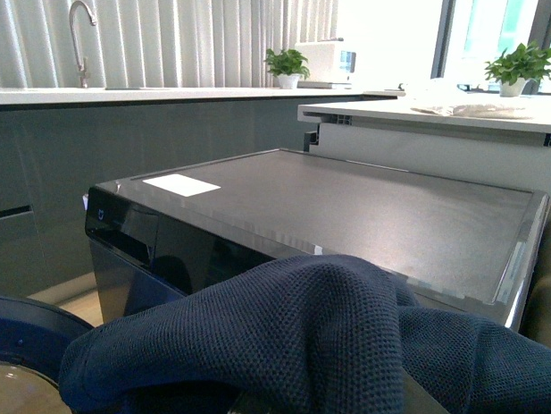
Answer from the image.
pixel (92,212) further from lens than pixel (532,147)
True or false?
False
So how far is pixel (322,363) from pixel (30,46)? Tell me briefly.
Just about 1.831 metres.
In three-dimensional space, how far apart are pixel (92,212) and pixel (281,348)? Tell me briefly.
Somewhere around 0.548 metres.
